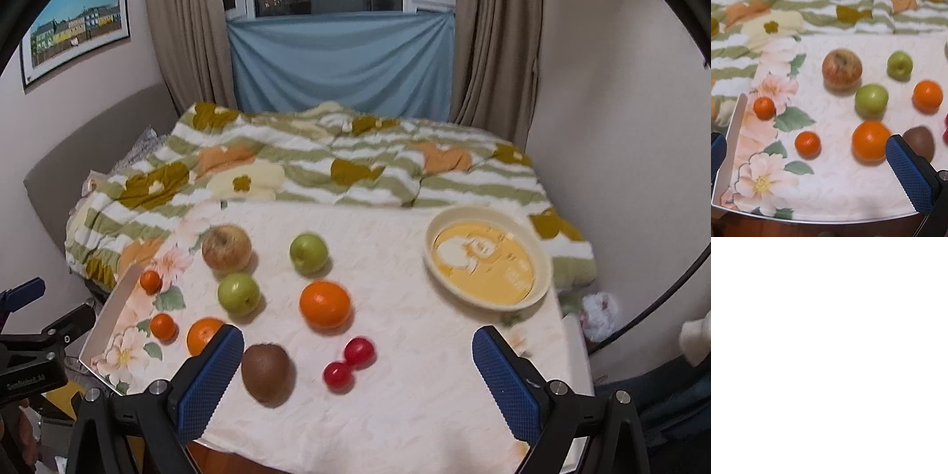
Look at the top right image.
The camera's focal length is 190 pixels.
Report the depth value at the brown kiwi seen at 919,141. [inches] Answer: Its depth is about 9.7 inches.
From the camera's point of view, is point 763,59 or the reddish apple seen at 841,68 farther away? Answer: I'd go with point 763,59.
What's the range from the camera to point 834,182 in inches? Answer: Point 834,182 sits about 10.3 inches away.
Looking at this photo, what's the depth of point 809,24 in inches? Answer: About 29.1 inches from the camera.
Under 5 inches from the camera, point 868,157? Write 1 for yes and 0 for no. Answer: 0
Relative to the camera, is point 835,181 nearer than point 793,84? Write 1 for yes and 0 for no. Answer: 1
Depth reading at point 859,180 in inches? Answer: Around 10.3 inches.
